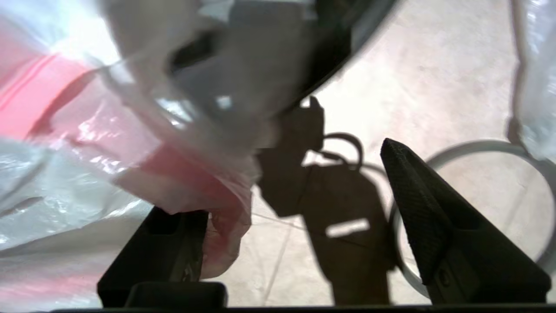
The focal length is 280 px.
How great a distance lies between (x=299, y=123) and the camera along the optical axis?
392 mm

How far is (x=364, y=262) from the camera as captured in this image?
1.410ft

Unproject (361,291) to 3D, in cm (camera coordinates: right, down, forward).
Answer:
(13.1, 21.2, 44.0)

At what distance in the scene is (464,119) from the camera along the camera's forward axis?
38.0cm

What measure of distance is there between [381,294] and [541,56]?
38.5cm

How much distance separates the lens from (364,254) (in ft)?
1.400

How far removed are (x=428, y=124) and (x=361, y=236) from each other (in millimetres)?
188

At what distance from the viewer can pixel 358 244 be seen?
0.424 meters

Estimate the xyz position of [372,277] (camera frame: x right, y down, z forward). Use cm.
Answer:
(14.6, 18.6, 43.4)

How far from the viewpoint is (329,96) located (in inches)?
15.04

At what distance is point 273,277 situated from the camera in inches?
17.40

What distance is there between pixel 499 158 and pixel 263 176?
334mm

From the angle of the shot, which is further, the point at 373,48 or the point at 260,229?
the point at 260,229

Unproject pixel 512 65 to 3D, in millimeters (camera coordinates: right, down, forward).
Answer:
(305, -120, 361)

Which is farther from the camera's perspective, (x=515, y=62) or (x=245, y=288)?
(x=245, y=288)

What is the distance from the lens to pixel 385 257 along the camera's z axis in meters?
0.426

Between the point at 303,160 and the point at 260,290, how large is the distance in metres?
0.223

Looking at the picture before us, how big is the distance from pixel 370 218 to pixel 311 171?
0.114m

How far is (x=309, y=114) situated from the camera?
1.274 ft

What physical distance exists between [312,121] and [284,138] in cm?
4.5

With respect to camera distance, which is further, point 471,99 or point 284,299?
point 284,299
